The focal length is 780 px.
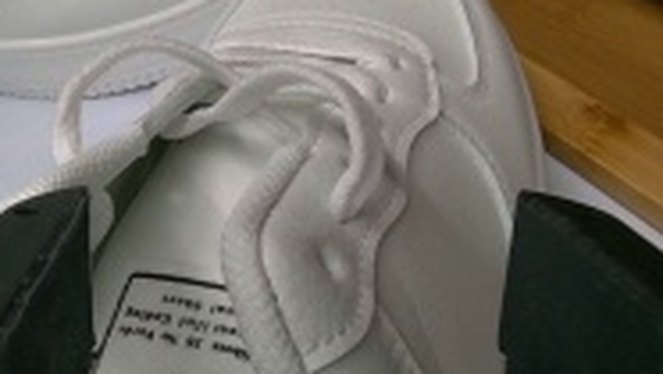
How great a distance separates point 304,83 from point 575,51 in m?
0.149

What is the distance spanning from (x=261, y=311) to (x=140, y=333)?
0.096 ft

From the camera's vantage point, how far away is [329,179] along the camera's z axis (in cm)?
13.3

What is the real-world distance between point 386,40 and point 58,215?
0.399ft

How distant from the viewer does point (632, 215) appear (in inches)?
9.31

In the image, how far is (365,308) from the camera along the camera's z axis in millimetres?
118

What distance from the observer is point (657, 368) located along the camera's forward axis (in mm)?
75

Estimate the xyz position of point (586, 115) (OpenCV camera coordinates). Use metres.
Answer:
(0.076, -0.022, 0.249)

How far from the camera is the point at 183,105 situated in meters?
0.146

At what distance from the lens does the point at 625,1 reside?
28.7 centimetres

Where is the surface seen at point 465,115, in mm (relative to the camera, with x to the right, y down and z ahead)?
(29, -16, 182)

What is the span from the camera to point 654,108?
254 mm

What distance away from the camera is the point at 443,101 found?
18.0cm

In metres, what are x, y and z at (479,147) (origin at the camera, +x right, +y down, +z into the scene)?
(0.032, -0.009, 0.178)

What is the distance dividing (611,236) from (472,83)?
0.103 m

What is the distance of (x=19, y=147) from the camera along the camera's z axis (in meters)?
0.273

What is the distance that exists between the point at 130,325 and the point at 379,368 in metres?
0.039
